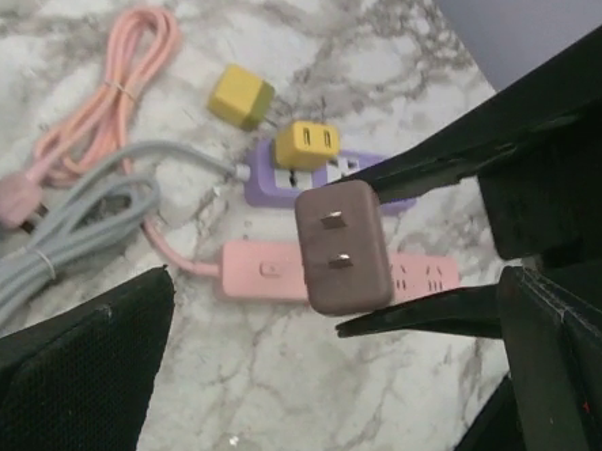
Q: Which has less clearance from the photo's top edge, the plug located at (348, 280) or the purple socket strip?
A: the purple socket strip
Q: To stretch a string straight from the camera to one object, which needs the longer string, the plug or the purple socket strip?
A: the purple socket strip
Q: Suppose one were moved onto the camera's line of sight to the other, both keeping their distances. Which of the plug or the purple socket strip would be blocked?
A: the purple socket strip
